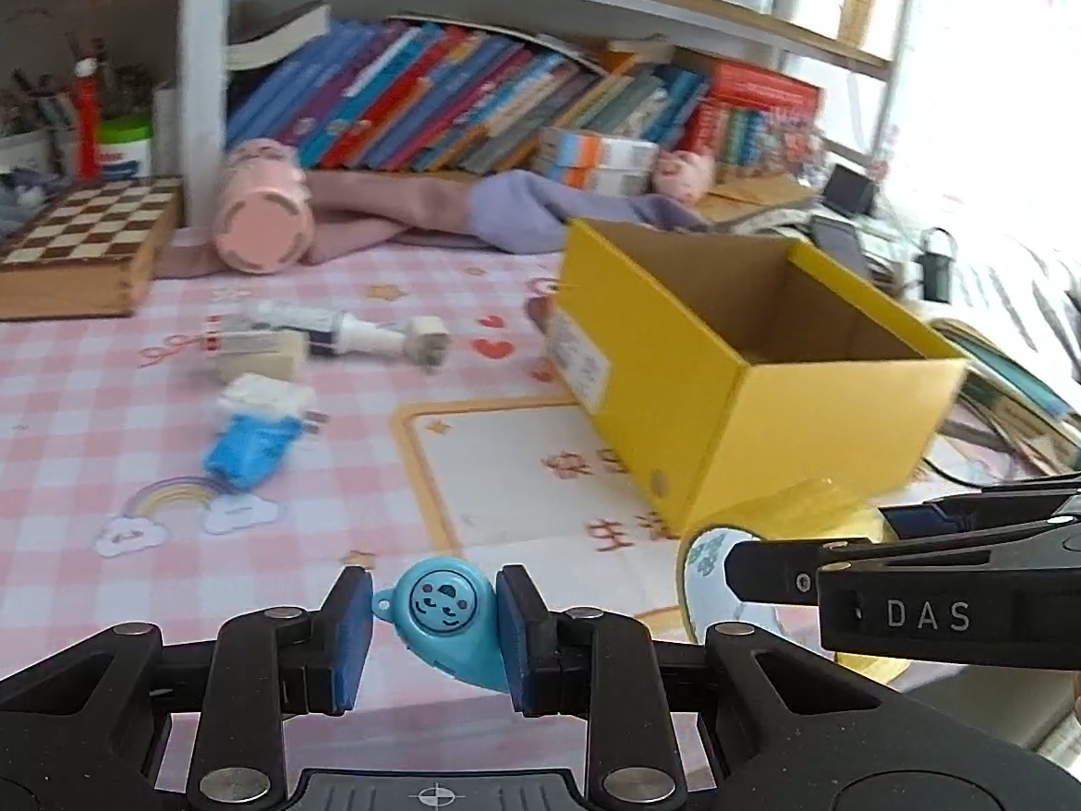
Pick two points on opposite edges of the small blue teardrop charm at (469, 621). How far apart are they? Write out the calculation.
Physical span: about 1.8 cm
Endpoints: (424, 662), (495, 598)
Apparent span = sqrt((495 - 424)^2 + (662 - 598)^2) = 96 px
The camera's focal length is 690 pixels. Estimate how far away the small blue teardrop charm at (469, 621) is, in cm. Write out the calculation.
Distance from the camera = focal length * physical span / apparent span = 690 * 1.8 / 96 = 12.9 cm
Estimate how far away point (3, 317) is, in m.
0.513
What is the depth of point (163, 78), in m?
0.861
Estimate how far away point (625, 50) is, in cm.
85.6
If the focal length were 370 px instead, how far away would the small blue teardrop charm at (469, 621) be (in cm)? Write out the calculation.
Distance from the camera = focal length * physical span / apparent span = 370 * 1.8 / 96 = 6.9 cm
